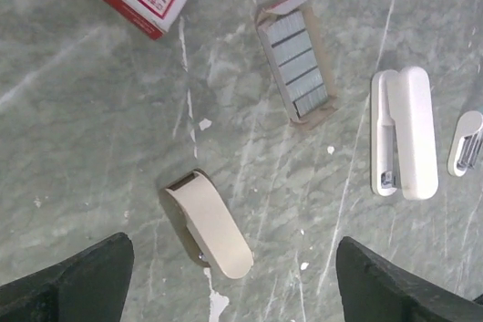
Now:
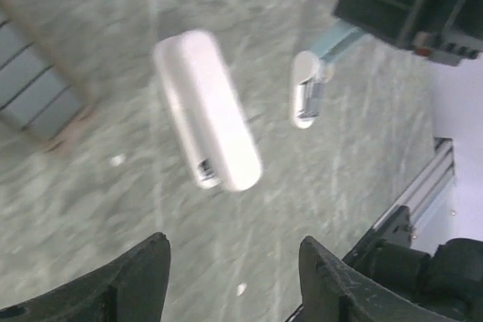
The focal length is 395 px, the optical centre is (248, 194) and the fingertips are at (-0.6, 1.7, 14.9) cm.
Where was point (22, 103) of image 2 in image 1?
[296, 85]
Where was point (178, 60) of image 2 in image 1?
[400, 85]
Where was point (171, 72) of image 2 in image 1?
[385, 95]
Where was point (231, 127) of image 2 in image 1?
[424, 145]
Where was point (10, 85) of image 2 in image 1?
[295, 70]
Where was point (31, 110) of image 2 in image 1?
[299, 92]
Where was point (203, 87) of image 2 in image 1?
[413, 108]
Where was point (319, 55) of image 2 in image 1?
out of view
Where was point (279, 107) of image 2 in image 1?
[441, 151]
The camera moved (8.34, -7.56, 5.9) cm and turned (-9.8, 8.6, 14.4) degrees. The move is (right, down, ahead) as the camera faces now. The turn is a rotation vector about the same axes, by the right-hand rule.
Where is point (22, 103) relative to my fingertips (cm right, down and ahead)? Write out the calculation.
Same point in image 1: (296, 85)
Lens distortion: small
With the camera's turn undone = (296, 85) rotated by (9.8, -8.6, -14.4) degrees = (199, 7)
Parallax in x = 199 - 22 = 177 px
Pixels from centre = 199 - 248 = -49 px
Depth = (focal length * move right - pixels from centre * move ahead) / parallax = (395 * 8.34 - (-49) * 5.9) / 177 = (3294.3 - (-289.1)) / 177 = 3583.4 / 177 = 20.2 cm
Right of the camera = (x - centre x) * depth / focal length = (22 - 248) * 20.2 / 395 = -11.6 cm
Down from the camera = (y - centre y) * depth / focal length = (103 - 194) * 20.2 / 395 = -4.7 cm
From the fingertips = (right, down, depth) - fingertips = (-11.6, -4.7, 20.2) - (-0.6, 1.7, 14.9) = (-11.0, -6.4, 5.3) cm
Between the fingers? no
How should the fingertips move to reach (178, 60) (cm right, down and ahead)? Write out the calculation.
Same point in image 1: (400, 85)
Lens distortion: small
With the camera's turn undone = (400, 85) rotated by (9.8, -8.6, -14.4) degrees = (303, -14)
Parallax in x = 303 - 178 = 125 px
Pixels from centre = 303 - 248 = 55 px
Depth = (focal length * move right - pixels from centre * move ahead) / parallax = (395 * 8.34 - 55 * 5.9) / 125 = (3294.3 - 324.5) / 125 = 2969.8 / 125 = 23.8 cm
Right of the camera = (x - centre x) * depth / focal length = (178 - 248) * 23.8 / 395 = -4.2 cm
Down from the camera = (y - centre y) * depth / focal length = (60 - 194) * 23.8 / 395 = -8.1 cm
From the fingertips = (right, down, depth) - fingertips = (-4.2, -8.1, 23.8) - (-0.6, 1.7, 14.9) = (-3.6, -9.8, 8.9) cm
Between the fingers? no
